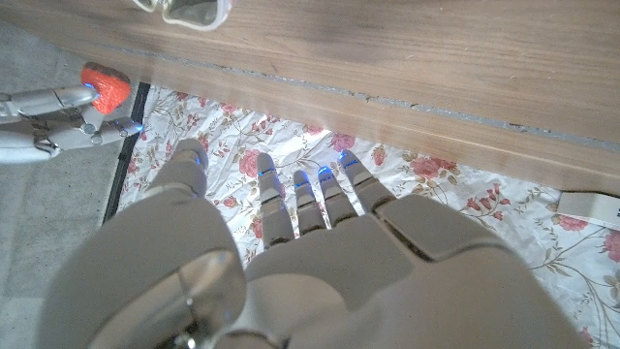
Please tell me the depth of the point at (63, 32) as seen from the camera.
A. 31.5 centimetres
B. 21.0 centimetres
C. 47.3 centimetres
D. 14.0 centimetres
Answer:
C
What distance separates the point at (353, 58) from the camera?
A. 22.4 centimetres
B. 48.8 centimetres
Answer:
A
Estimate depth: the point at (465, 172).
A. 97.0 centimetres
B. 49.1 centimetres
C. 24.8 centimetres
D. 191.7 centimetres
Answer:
B
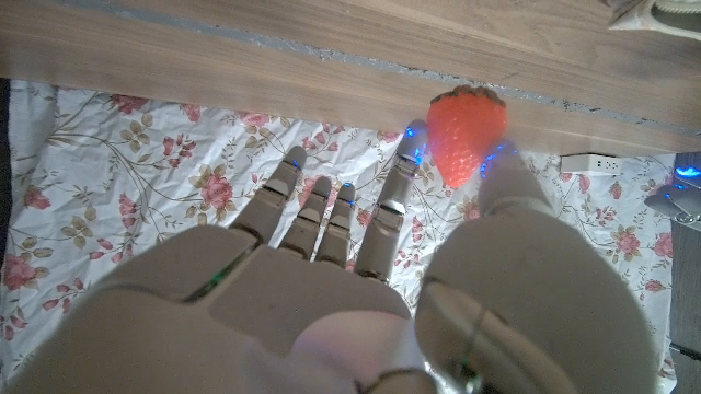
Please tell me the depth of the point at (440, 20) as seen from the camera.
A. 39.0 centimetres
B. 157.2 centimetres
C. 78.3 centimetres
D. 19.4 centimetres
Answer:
D
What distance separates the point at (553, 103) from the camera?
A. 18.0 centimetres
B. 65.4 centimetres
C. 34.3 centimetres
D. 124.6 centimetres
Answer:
C
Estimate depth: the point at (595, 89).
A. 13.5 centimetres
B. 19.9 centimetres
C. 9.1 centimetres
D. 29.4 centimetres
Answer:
D
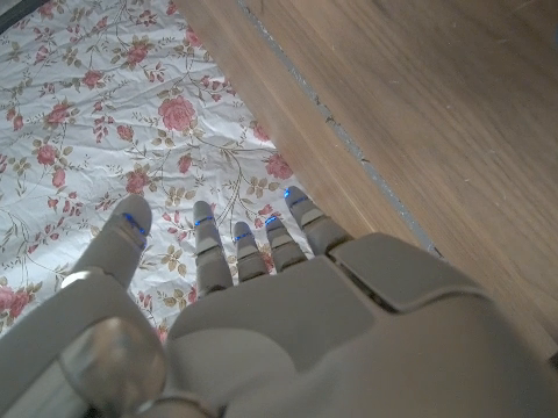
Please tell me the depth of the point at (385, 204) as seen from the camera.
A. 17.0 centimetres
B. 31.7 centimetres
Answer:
B
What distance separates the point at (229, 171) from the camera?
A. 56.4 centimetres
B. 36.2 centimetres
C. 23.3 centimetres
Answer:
A
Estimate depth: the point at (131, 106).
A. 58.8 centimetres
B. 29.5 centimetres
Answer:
A
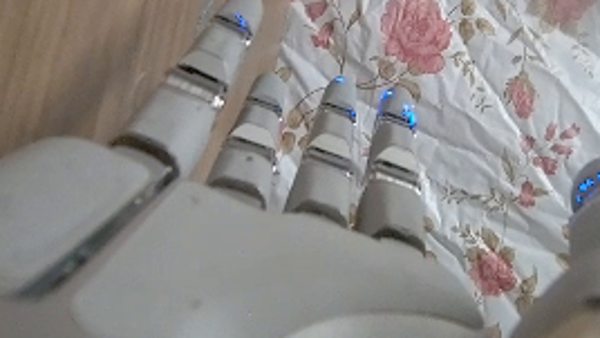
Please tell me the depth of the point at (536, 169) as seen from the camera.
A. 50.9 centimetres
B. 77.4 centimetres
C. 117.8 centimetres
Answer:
A
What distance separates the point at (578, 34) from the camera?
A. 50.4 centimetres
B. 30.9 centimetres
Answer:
A
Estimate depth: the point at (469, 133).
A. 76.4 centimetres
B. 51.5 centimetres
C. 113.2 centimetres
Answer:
B
